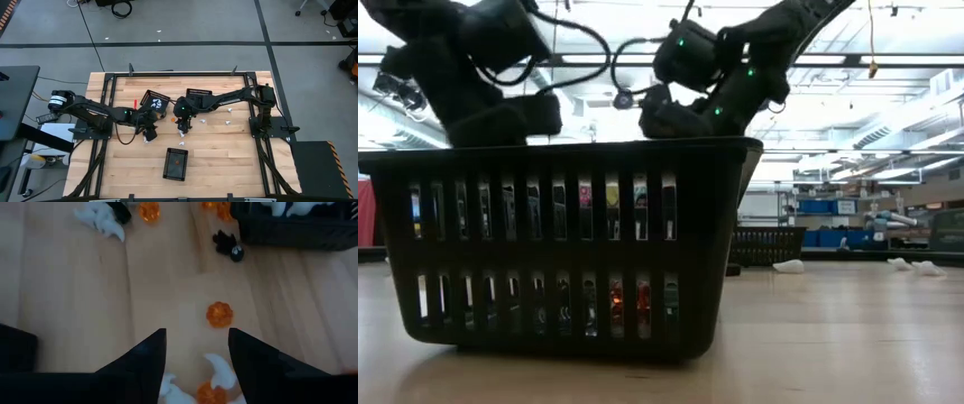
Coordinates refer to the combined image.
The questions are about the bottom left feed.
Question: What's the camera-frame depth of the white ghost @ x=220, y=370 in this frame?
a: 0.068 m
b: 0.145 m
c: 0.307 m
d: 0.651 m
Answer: b

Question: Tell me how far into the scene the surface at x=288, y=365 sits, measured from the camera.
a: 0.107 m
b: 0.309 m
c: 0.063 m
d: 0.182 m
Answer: c

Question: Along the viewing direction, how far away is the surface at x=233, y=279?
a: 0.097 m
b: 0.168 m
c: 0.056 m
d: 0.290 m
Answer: b

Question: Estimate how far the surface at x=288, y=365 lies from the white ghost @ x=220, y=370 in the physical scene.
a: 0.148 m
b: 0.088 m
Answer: b

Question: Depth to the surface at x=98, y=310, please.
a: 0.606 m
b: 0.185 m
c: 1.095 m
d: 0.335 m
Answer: b

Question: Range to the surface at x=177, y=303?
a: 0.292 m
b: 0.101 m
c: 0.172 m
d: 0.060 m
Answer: c

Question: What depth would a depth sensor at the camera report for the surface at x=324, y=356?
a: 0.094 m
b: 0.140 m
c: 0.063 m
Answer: b

